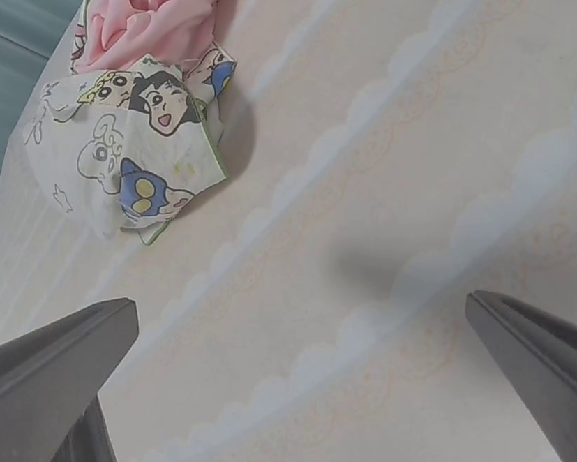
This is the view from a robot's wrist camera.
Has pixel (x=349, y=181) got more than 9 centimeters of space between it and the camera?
Yep
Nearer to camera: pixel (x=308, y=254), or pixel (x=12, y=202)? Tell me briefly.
Comparing how far pixel (x=308, y=254) and pixel (x=12, y=202) are from the camera, the nearer is pixel (x=308, y=254).
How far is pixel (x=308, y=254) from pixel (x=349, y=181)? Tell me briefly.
Going straight from pixel (x=308, y=254) to pixel (x=349, y=181) covers 3.7 centimeters.
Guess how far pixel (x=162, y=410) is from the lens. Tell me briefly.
Relative to the camera, pixel (x=162, y=410) sits at a depth of 21.6 centimeters.
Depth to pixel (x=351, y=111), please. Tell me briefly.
Pixel (x=351, y=111) sits 16.0 centimeters from the camera.
